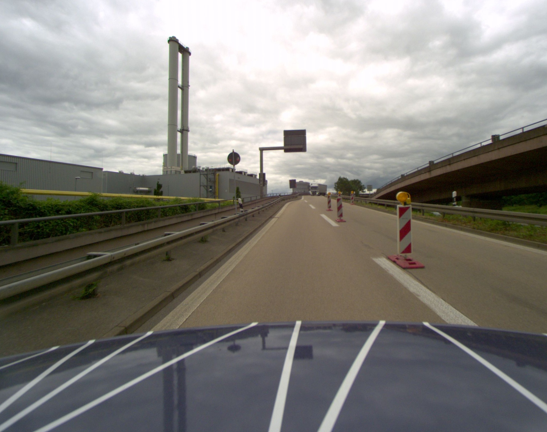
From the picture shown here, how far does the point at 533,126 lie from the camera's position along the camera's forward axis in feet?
40.9

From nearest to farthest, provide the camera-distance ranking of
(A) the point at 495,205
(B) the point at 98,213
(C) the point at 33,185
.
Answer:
(B) the point at 98,213
(A) the point at 495,205
(C) the point at 33,185

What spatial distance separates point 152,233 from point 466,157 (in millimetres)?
21345

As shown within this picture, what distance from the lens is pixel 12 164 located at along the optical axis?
128 feet

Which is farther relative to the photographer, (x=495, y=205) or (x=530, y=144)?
(x=495, y=205)

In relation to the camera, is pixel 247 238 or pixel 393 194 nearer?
pixel 247 238

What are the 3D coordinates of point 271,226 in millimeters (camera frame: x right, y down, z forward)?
(-24, 504, 13281)

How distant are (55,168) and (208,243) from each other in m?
48.9

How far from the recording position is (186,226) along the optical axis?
8.66 m

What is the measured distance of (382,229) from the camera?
1042cm

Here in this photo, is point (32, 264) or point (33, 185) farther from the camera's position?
point (33, 185)

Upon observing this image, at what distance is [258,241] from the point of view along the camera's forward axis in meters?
9.26

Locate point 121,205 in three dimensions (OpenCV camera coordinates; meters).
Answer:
(-5.91, -0.43, 10.50)

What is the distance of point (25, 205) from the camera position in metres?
7.47

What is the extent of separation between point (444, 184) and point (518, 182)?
26.4 feet

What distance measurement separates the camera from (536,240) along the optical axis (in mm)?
6300

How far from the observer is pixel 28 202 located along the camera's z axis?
691cm

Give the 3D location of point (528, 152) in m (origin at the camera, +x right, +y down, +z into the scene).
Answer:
(14.92, -3.65, 12.71)

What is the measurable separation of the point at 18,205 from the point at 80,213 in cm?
168

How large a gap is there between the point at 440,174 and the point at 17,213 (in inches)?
1016

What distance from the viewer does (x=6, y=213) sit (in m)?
7.08

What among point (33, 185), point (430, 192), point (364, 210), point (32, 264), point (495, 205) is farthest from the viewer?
point (33, 185)

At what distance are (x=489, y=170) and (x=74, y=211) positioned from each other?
2504cm
